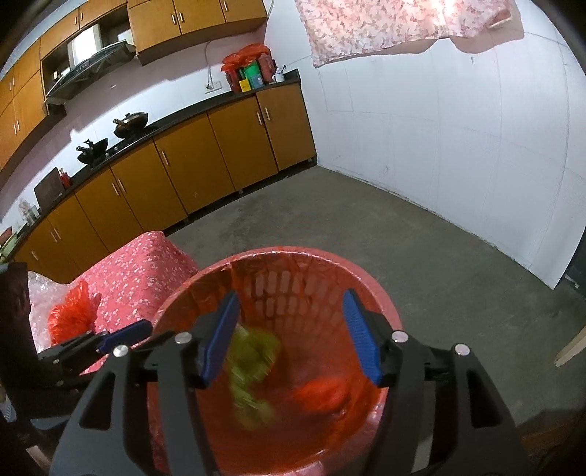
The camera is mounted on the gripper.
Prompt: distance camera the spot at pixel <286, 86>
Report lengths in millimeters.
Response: Somewhere near 1429 mm.

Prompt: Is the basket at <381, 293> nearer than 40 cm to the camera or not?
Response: Yep

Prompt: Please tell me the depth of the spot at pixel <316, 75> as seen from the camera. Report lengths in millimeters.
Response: Roughly 1237 mm from the viewpoint.

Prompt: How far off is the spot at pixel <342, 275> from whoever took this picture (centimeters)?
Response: About 24.8 cm from the camera.

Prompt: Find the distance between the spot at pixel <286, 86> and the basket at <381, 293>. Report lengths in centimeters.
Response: My estimate is 173.4 cm.

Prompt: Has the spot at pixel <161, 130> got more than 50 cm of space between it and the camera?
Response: Yep

